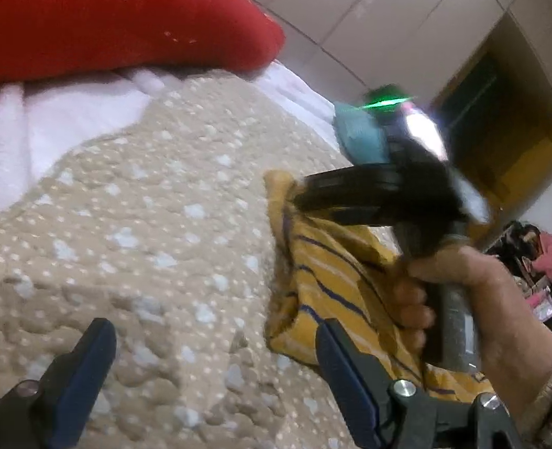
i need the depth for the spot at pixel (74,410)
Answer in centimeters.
Estimated at 6.2 centimeters.
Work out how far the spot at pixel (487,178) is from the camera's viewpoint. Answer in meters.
Looks like 2.603 meters.
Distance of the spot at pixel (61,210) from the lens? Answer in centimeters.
I'd say 14.6 centimeters.
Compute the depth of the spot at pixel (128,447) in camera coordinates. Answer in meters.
0.092 meters or so.
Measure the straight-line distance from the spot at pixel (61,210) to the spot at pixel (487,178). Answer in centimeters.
Close to 332.2 centimeters.
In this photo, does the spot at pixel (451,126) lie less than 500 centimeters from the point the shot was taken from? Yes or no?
Yes.
